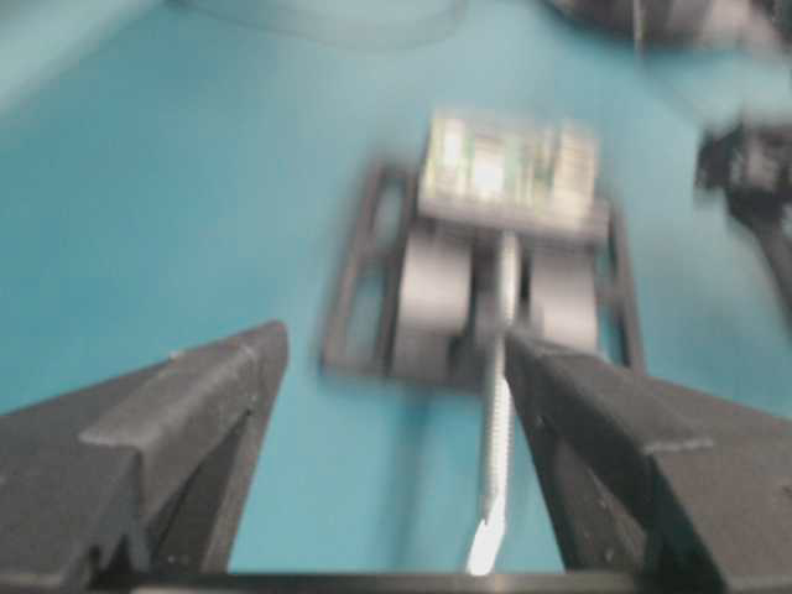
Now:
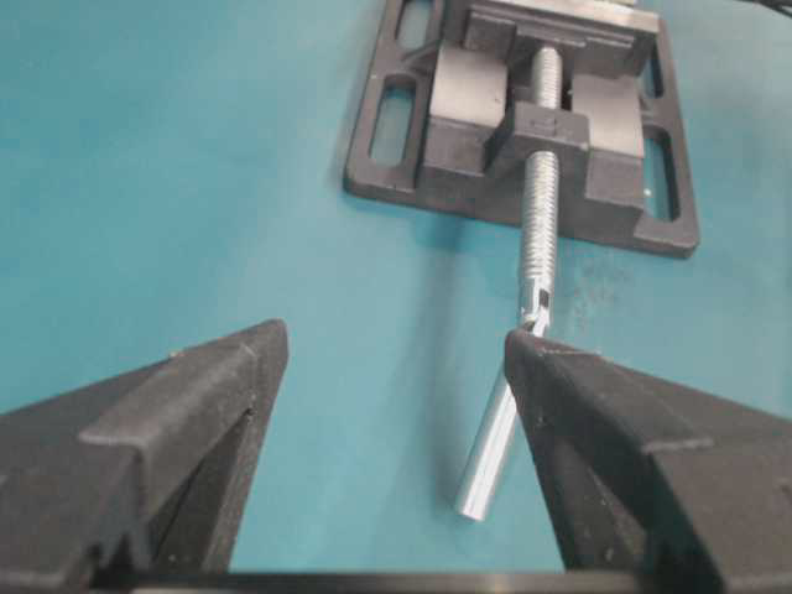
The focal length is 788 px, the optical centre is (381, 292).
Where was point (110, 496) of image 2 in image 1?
on the gripper
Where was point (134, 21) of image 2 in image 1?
[132, 203]
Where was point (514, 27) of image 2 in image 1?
[477, 220]
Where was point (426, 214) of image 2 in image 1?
[396, 394]
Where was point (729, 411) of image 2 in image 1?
on the gripper
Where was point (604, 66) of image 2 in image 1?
[560, 253]
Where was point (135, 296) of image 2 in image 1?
hidden
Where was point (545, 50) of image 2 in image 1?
[505, 240]
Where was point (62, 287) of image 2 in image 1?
hidden
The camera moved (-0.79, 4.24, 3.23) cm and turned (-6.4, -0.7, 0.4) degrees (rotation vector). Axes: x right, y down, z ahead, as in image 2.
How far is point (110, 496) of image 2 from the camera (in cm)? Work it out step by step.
Match in image 1: it moves with the camera, so can't triangulate
Estimated depth ~ 8.7 cm
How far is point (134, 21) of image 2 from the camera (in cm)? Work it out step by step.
Match in image 1: (132, 203)
Lens distortion: small
Corrected for the turn = (132, 203) rotated by (6.4, 0.7, -0.4) degrees = (137, 115)
Parallax in y = 115 - 21 = 94 px
Pixels from centre = 115 - 292 = -177 px
Depth = (focal length * move down - pixels from centre * move ahead) / parallax = (788 * 4.24 - (-177) * 3.23) / 94 = (3341.12 - (-571.71)) / 94 = 3912.83 / 94 = 41.6 cm
